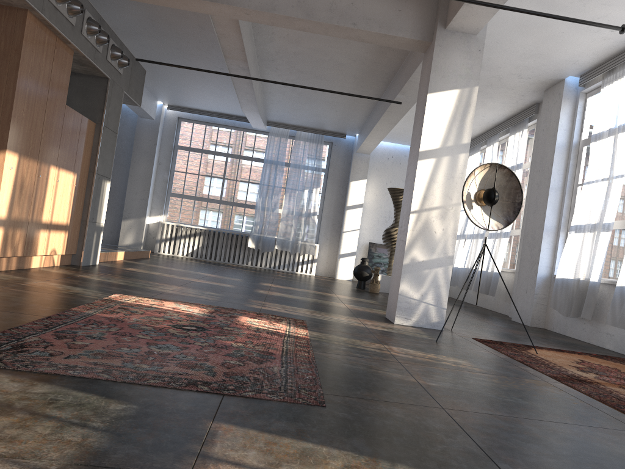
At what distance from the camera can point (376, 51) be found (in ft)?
28.2

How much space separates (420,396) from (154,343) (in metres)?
1.62

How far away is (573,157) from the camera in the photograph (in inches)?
335

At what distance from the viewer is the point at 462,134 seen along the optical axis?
20.7 feet

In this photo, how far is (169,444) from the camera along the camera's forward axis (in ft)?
5.94

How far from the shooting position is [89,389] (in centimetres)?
227

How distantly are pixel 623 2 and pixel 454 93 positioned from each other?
2098 mm

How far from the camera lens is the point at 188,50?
32.3 feet

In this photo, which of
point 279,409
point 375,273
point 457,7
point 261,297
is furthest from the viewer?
point 375,273

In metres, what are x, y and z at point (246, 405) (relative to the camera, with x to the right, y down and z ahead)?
(-0.39, 0.70, 2.36)

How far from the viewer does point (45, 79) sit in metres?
6.07

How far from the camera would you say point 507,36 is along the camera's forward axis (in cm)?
739

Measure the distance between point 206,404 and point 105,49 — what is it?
6655 millimetres

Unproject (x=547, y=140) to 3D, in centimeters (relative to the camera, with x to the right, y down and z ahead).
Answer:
(349, -173, 888)

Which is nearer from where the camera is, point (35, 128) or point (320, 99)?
point (35, 128)

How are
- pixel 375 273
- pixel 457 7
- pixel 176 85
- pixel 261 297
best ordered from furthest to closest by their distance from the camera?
pixel 176 85, pixel 375 273, pixel 261 297, pixel 457 7

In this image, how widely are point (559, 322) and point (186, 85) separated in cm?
926

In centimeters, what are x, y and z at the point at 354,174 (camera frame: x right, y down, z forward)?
(51, -195, 1479)

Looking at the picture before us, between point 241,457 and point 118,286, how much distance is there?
185 inches

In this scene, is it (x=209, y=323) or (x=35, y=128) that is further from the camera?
(x=35, y=128)

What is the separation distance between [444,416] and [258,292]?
528cm

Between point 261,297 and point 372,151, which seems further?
point 372,151

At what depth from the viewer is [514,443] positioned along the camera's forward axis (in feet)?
7.82
